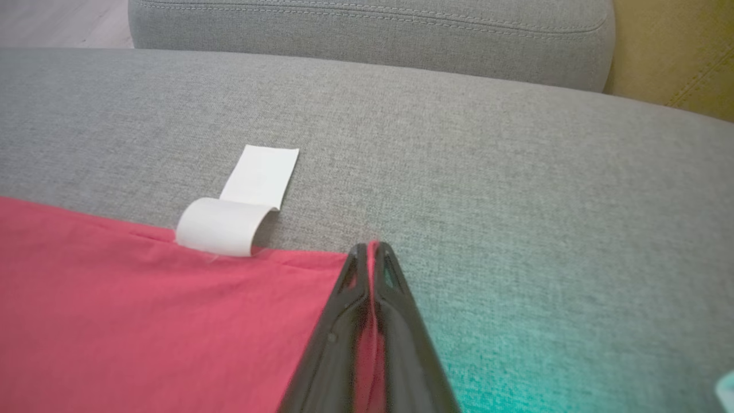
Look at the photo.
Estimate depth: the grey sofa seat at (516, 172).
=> Its depth is about 12.1 cm.
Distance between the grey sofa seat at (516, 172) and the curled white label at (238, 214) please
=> Around 11.4 cm.
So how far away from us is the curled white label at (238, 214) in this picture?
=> Depth: 10.1 cm.
